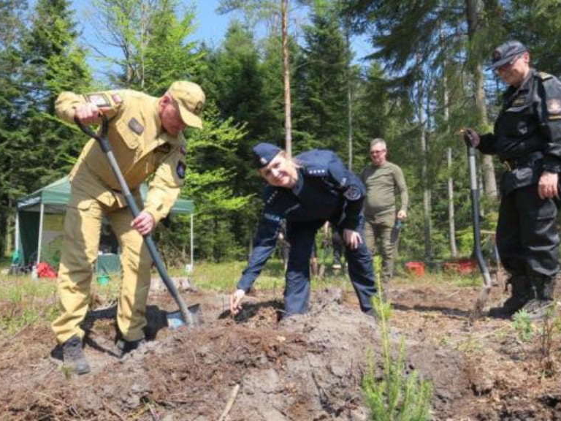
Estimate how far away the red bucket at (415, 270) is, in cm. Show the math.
Edges: (405, 268), (425, 268)
Actual span ≈ 37.0 cm
Span in pixels = 425 - 405 = 20 px
Focal length ≈ 510 px
Distance from the camera = focal length * actual span / span in pixels = 510 * 37.0 / 20 = 943.5 cm
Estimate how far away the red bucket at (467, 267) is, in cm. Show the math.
Edges: (455, 266), (476, 266)
Actual span ≈ 38.0 cm
Span in pixels = 476 - 455 = 21 px
Distance from the camera = focal length * actual span / span in pixels = 510 * 38.0 / 21 = 922.9 cm
